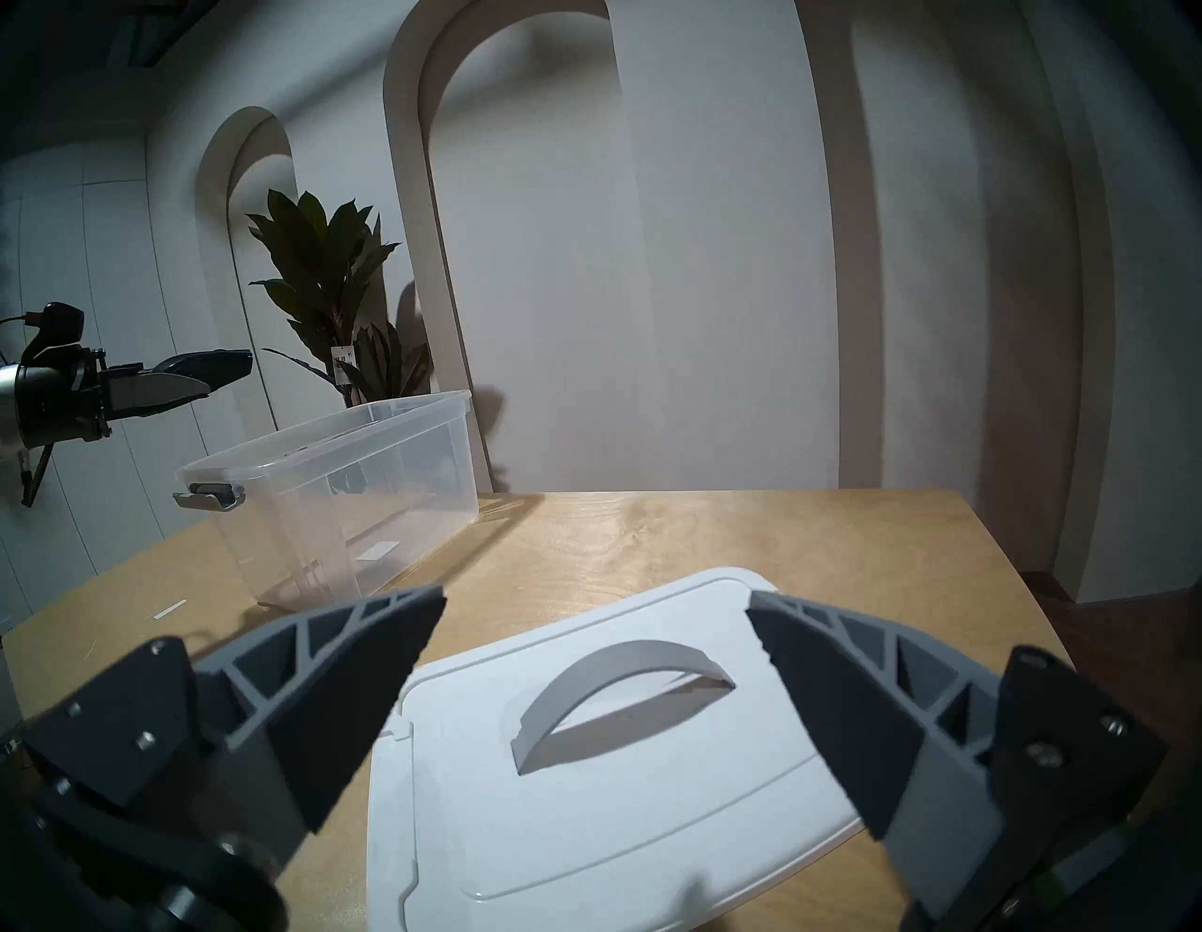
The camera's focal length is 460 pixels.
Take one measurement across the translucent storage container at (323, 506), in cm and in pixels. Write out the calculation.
Physical size: about 26.6 cm
Edge pixels: (228, 544), (471, 464)
Size in the image = sqrt((471 - 228)^2 + (544 - 464)^2) = 256 px
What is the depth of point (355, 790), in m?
0.229
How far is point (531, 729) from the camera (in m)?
0.223
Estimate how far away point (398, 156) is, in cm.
141.9
